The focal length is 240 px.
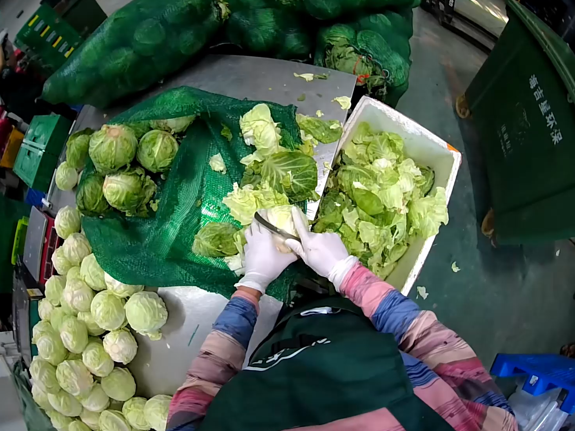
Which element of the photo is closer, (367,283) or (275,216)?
(367,283)

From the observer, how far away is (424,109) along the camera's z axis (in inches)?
57.56

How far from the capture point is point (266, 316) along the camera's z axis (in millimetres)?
573

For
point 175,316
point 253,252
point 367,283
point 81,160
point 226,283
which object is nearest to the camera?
point 367,283

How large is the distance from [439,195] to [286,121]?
0.55 meters

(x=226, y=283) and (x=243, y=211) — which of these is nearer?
(x=226, y=283)

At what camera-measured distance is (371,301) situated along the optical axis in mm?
379

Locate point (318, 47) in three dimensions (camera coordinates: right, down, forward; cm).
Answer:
(12.7, -66.1, 77.4)

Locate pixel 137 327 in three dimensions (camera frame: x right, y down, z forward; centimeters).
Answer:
(-40.1, 30.3, 50.3)

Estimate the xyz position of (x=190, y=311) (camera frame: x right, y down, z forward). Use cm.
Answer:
(-27.0, 26.9, 59.5)

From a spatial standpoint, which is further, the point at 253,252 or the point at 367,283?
the point at 253,252

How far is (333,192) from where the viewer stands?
0.70m

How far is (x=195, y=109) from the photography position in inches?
20.71

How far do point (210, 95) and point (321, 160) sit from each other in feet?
1.22

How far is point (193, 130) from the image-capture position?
67.1 cm

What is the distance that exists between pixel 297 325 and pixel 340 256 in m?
0.15

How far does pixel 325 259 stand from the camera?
0.43 m

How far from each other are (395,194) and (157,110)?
2.434ft

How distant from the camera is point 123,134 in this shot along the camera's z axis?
1.676ft

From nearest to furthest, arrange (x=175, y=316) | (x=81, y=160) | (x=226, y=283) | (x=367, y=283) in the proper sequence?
(x=367, y=283)
(x=226, y=283)
(x=175, y=316)
(x=81, y=160)

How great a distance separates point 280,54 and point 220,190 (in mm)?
665

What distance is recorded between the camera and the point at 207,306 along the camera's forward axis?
1.952 feet

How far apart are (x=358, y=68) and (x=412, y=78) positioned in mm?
1224
